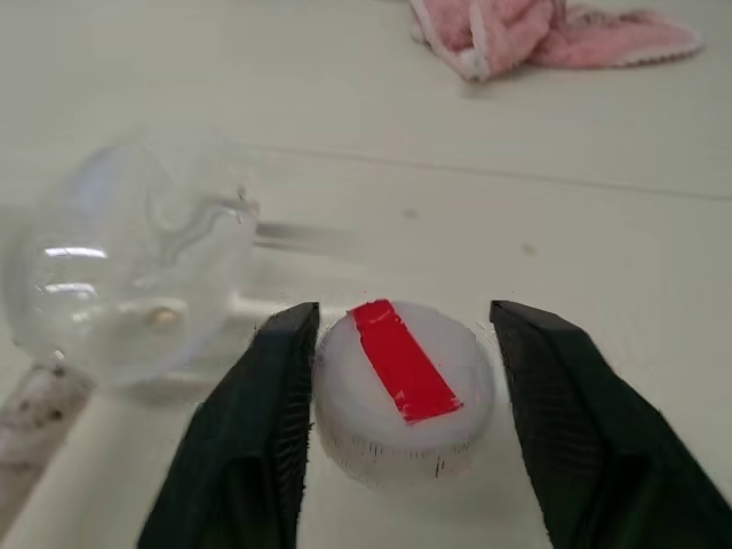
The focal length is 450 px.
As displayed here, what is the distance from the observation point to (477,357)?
0.307 feet

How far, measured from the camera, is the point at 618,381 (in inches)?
2.68

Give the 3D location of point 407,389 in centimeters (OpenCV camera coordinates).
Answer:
(0.9, 2.2, 8.6)

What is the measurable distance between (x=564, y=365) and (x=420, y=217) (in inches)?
6.72

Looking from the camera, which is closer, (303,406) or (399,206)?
(303,406)

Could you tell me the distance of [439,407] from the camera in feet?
0.275

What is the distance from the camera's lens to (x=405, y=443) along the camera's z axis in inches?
3.15

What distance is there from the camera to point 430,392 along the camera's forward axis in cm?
8.6

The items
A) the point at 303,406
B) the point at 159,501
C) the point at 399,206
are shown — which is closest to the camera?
the point at 159,501

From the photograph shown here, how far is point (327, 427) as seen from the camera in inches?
3.48

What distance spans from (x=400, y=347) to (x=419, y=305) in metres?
0.013

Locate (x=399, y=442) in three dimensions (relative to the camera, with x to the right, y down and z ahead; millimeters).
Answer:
(7, 30, 80)

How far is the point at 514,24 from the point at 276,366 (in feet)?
1.266

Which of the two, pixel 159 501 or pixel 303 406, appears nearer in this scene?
pixel 159 501

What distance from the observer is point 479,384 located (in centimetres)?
8.8

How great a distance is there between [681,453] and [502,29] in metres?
0.373

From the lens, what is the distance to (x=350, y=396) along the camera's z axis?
0.284 feet

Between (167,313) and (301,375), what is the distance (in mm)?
115

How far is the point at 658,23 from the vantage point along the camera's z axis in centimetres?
43.5

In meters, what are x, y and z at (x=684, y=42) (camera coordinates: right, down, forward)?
(0.311, -0.221, 0.430)

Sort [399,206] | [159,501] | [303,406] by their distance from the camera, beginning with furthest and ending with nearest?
[399,206] > [303,406] > [159,501]
